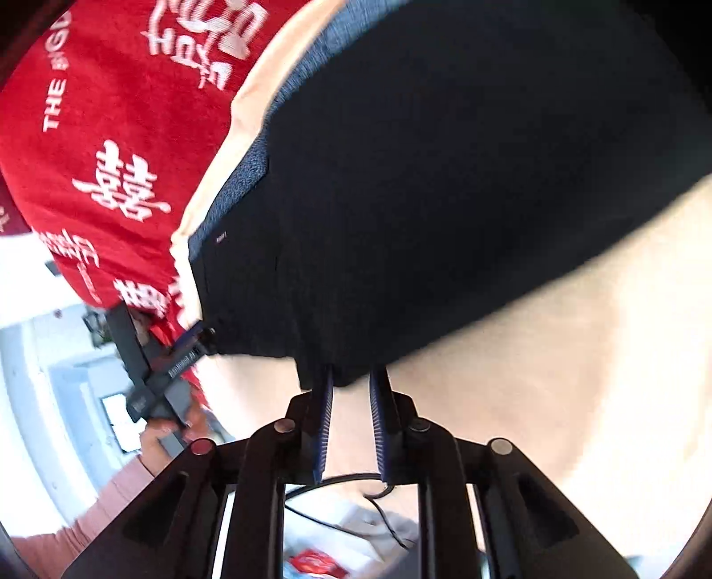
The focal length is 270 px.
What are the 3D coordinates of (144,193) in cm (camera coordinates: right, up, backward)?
(-35.3, 19.0, -34.4)

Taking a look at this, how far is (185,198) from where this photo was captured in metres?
0.388

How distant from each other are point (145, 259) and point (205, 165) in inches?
14.15

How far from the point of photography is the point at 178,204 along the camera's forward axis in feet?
1.300

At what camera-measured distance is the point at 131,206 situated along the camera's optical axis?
36.3 cm

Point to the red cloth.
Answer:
[111, 134]

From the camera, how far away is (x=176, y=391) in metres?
0.226

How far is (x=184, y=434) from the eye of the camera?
0.219 metres

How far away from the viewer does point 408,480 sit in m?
0.071

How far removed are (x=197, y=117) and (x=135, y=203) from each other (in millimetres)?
233

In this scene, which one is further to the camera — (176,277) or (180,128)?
(176,277)

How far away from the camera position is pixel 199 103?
22.2 cm

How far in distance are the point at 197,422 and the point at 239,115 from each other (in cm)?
32.5

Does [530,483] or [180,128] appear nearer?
[530,483]

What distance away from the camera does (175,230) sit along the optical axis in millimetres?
471

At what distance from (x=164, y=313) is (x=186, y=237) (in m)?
0.829

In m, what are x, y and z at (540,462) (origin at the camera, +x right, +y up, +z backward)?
(0.118, -0.098, -0.121)
